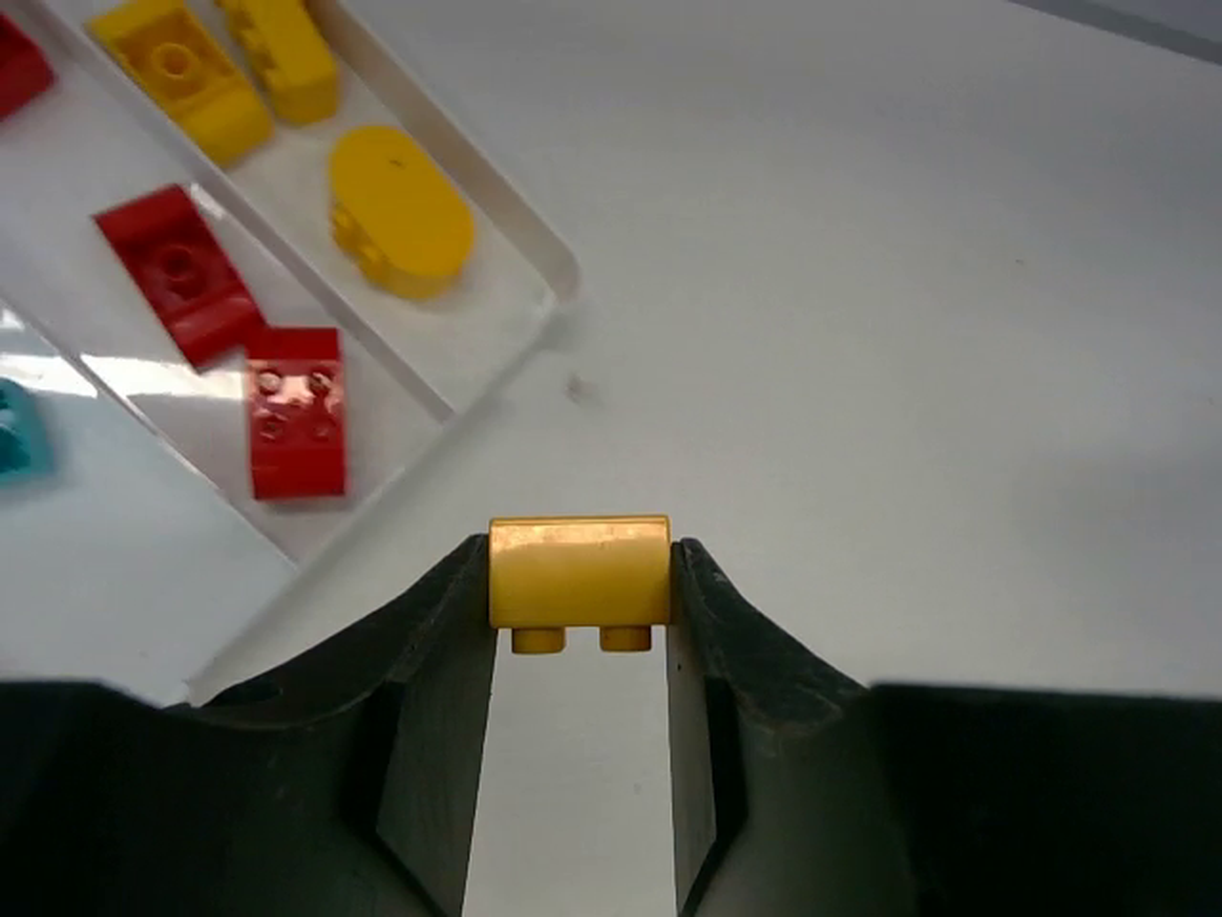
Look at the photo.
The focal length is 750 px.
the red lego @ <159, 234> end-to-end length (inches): 2
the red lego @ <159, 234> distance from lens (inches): 10
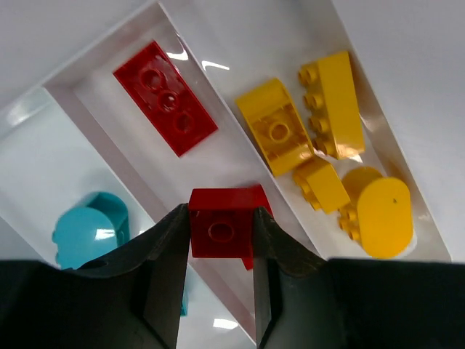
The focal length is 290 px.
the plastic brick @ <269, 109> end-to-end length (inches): 2
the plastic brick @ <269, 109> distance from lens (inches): 7
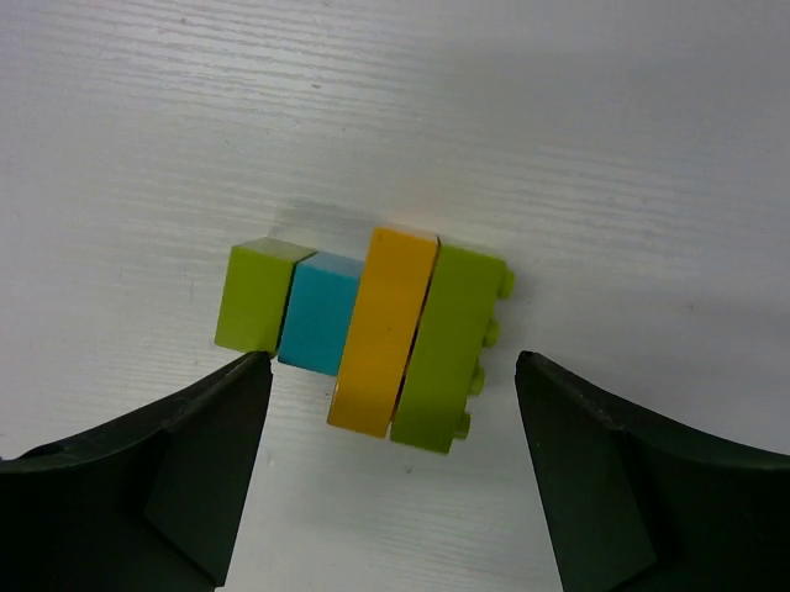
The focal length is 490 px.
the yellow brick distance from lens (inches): 6
